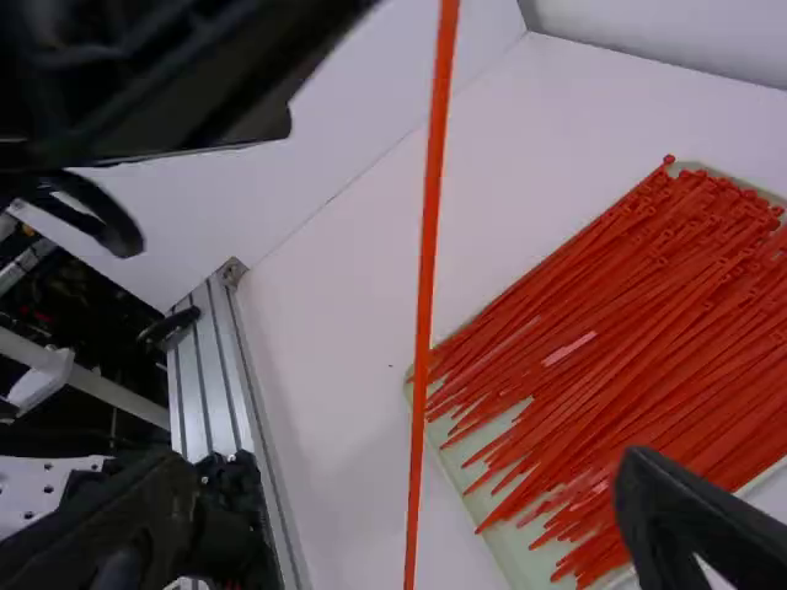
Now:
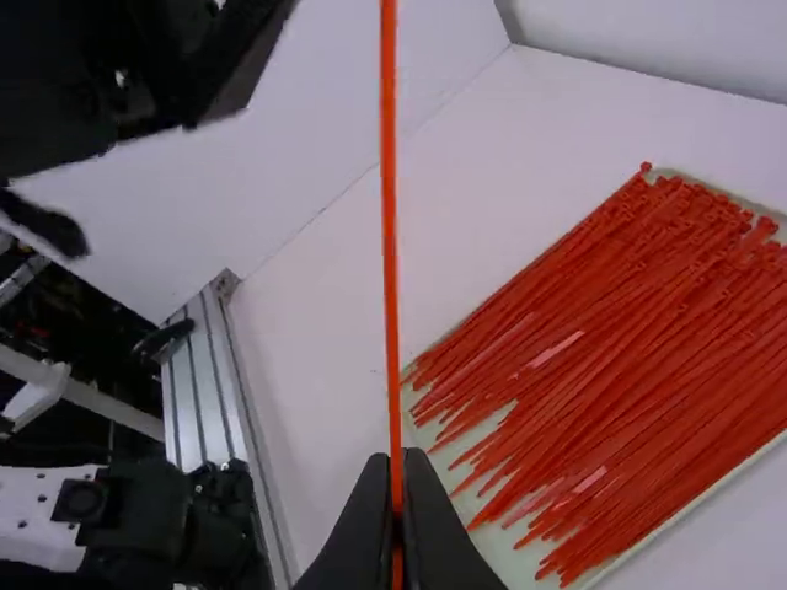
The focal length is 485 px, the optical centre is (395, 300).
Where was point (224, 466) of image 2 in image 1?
[231, 457]
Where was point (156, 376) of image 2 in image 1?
[161, 364]
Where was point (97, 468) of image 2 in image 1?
[104, 459]
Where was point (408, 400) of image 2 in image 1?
hidden
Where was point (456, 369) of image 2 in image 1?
[470, 364]
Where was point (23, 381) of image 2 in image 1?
[27, 366]
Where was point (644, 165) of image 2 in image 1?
[668, 158]
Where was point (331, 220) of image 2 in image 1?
[341, 209]
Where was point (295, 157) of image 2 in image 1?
[306, 145]
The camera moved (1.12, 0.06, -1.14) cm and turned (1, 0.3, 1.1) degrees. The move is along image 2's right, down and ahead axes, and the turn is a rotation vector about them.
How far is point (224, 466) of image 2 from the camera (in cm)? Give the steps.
In image 1: (231, 457)
Lens distortion: small
With the camera's turn undone = (231, 457) rotated by (-1, -0.3, -1.1) degrees = (230, 470)
Shift in x = 230 − 224 = 6 px, too small to triangulate
Estimated depth ≈ 53.9 cm
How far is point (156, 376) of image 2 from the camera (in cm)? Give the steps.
In image 1: (161, 364)
Lens distortion: small
With the camera's turn undone = (161, 364) rotated by (-1, -0.3, -1.1) degrees = (159, 377)
Shift in x = 159 − 156 = 3 px, too small to triangulate
Estimated depth ≈ 159.2 cm
